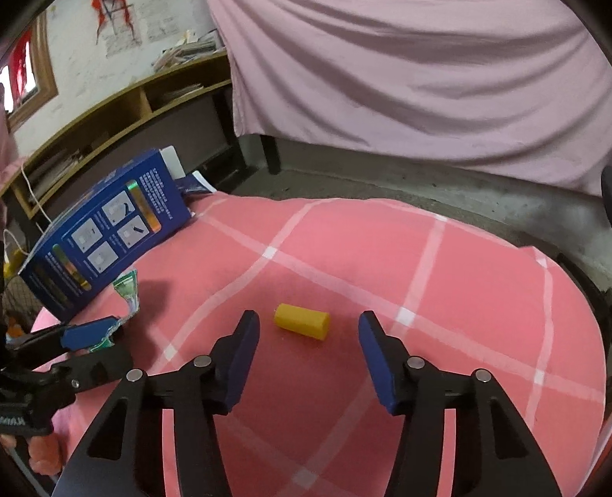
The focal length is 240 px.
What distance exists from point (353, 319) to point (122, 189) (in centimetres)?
19.7

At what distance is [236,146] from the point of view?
1272 mm

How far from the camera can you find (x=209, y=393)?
2.25 inches

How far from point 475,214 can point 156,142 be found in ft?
4.787

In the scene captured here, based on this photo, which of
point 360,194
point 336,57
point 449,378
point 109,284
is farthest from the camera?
point 360,194

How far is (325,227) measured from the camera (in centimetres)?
18.2

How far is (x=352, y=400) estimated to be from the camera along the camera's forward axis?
96 mm

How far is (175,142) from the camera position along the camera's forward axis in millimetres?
988

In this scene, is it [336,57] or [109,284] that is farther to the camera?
[336,57]

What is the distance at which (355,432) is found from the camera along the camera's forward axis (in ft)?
0.274

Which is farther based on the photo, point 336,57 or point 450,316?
point 336,57

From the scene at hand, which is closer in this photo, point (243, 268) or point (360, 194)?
point (243, 268)

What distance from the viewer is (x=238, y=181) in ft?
4.298

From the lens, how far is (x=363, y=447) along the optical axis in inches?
3.05

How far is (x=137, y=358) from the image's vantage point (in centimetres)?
11.6

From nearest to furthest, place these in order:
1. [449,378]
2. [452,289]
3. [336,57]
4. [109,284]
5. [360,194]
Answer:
[449,378] → [452,289] → [109,284] → [336,57] → [360,194]

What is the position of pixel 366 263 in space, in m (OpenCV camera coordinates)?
(0.039, 0.010, 0.152)

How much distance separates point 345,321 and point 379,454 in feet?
0.245

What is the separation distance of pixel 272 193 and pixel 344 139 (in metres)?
0.461

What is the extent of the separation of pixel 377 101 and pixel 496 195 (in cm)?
57.6

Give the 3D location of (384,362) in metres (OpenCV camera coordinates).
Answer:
(0.028, 0.041, 0.075)

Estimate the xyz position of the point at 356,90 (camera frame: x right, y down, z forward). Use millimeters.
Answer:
(172, -545, 682)

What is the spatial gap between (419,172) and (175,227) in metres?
0.928
